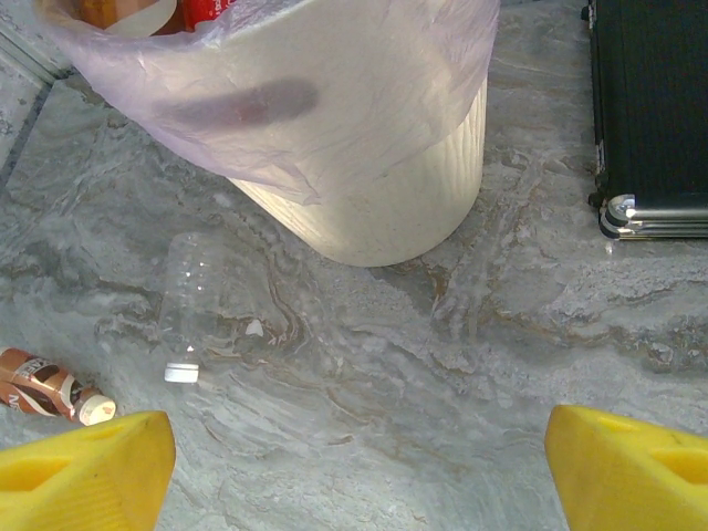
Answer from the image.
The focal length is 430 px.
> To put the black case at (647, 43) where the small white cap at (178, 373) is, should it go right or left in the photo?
Left
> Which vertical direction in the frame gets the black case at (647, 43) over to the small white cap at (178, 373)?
Down
